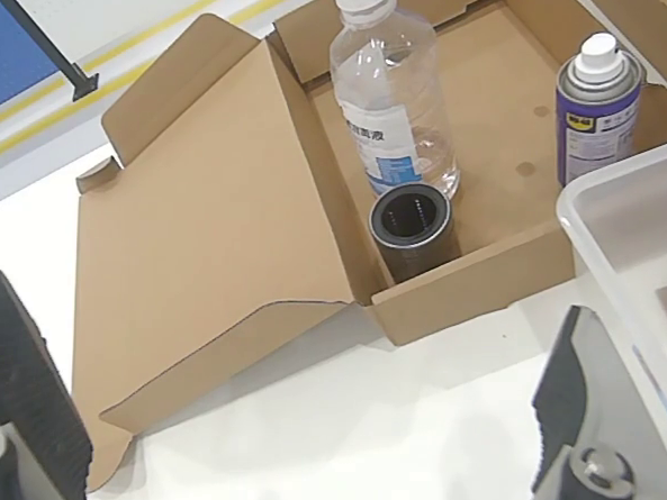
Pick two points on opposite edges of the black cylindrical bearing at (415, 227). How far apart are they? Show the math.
True span ~ 5.0 cm
Opposite edges: (376, 246), (452, 210)
Apparent span = sqrt((452 - 376)**2 + (246 - 210)**2) = 84 px
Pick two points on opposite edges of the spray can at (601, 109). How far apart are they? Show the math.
True span ~ 4.3 cm
Opposite edges: (556, 109), (638, 109)
Apparent span = 638 - 556 = 82 px
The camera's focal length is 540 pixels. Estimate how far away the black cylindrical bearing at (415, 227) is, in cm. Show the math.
Depth = focal length * true span / apparent span = 540 * 5.0 / 84 = 32.1 cm
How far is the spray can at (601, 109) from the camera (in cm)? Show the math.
Depth = focal length * true span / apparent span = 540 * 4.3 / 82 = 28.3 cm
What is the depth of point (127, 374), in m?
0.419
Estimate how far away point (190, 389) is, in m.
0.361
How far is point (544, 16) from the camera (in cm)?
42.1
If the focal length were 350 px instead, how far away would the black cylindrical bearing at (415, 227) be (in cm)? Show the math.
Depth = focal length * true span / apparent span = 350 * 5.0 / 84 = 20.8 cm
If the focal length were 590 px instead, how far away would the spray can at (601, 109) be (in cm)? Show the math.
Depth = focal length * true span / apparent span = 590 * 4.3 / 82 = 30.9 cm
